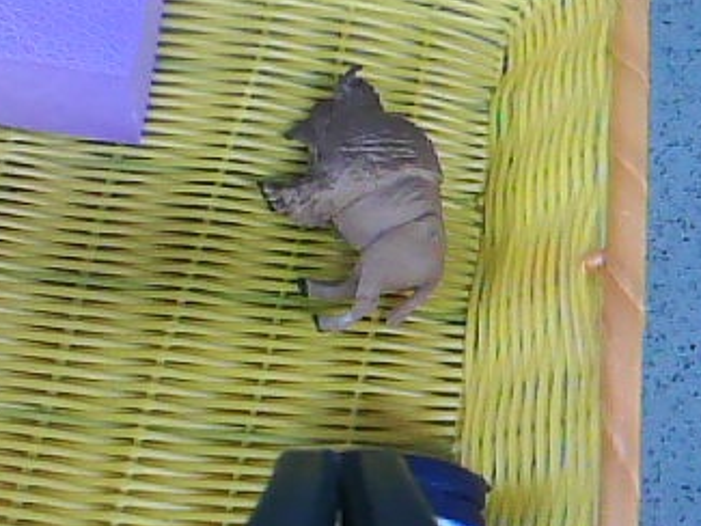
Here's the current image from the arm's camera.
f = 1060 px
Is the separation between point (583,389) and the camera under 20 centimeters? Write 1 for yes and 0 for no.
0

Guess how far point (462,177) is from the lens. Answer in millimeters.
~392 millimeters

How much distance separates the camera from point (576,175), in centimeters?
~34.8 centimeters

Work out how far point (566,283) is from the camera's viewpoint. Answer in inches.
~13.1 inches

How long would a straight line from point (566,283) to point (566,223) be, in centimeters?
~2.3 centimeters

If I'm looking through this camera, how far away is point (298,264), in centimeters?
~37.6 centimeters

